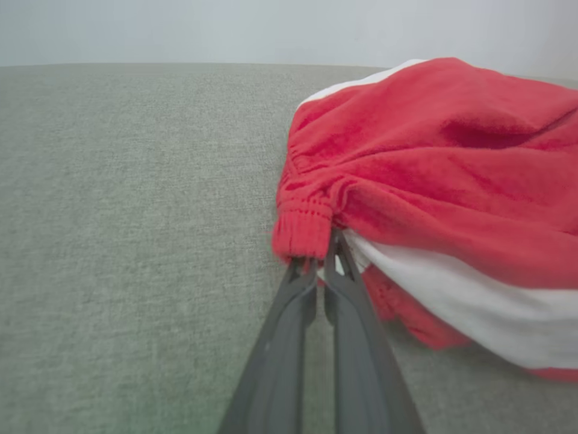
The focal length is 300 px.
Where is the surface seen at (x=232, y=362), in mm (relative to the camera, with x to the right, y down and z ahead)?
(-21, 55, 110)

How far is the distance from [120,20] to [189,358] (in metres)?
0.531

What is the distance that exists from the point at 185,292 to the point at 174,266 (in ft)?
0.048

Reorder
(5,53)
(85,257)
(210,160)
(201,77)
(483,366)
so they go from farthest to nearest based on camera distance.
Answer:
(5,53)
(201,77)
(210,160)
(85,257)
(483,366)

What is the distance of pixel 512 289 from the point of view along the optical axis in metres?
0.091

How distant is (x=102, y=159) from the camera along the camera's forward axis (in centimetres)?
18.5

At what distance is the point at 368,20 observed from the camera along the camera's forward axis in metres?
0.501

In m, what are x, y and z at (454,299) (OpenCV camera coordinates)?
(0.057, 0.029, 0.095)

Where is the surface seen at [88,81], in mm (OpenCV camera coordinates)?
(-173, -118, 270)

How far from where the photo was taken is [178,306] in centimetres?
12.3

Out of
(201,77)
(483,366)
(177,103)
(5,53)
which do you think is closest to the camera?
(483,366)

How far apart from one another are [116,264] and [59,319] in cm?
2.9

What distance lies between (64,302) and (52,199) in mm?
65

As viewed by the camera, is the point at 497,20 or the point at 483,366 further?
the point at 497,20

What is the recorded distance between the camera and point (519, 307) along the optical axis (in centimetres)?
9.1

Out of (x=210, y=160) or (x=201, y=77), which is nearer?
(x=210, y=160)

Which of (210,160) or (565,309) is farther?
(210,160)

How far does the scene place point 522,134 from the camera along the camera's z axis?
13.6 cm

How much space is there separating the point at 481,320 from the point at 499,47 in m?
0.696

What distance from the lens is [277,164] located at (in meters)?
0.187

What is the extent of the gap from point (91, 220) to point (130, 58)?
17.64 inches

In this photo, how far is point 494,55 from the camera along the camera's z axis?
0.566 meters

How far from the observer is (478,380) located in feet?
0.358
